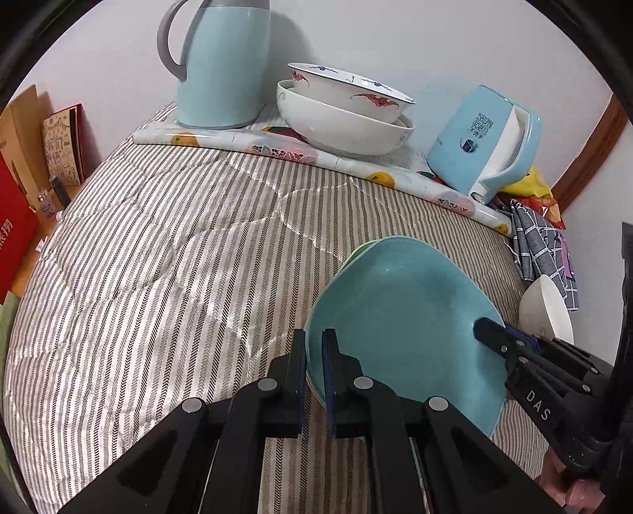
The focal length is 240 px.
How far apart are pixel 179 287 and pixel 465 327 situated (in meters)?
0.216

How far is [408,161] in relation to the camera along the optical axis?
0.352 metres

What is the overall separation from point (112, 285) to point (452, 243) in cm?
35.6

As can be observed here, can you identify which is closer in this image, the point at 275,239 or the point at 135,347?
the point at 135,347

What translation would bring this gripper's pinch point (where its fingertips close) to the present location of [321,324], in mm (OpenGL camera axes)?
(5, 10, 8)

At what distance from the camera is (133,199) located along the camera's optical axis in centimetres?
18.6

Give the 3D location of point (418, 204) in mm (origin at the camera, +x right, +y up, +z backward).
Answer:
(138, 92, -288)

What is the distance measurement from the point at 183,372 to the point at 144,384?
0.031 metres

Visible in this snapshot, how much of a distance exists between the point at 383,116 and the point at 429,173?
169 mm

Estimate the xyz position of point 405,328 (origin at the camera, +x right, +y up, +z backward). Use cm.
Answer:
(6.1, -3.5, -15.0)

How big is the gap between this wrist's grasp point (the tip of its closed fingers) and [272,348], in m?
0.039

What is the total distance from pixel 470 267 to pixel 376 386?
25.7 cm

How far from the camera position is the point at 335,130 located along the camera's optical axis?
0.747ft

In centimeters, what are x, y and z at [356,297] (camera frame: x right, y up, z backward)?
(2.6, -1.4, -14.5)

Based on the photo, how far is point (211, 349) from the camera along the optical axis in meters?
0.144

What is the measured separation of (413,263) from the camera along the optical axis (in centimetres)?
16.2

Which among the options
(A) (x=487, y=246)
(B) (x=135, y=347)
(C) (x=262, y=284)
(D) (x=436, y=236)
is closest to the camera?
(B) (x=135, y=347)

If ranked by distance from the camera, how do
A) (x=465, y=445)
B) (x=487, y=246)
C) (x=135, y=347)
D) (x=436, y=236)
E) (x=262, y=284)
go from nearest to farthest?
(x=465, y=445), (x=135, y=347), (x=262, y=284), (x=436, y=236), (x=487, y=246)

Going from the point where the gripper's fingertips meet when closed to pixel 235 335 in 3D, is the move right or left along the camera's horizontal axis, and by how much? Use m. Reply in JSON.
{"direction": "left", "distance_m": 0.051}

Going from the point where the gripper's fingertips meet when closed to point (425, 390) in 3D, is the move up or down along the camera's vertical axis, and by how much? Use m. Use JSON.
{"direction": "down", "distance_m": 0.043}

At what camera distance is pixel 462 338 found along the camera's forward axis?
0.153m

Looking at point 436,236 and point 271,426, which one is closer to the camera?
point 271,426

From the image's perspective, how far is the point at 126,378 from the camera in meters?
0.115

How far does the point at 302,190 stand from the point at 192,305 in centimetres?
15.7

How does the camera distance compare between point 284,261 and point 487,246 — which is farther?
point 487,246

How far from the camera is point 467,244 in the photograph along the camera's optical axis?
10.95 inches

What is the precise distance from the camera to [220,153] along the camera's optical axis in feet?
0.806
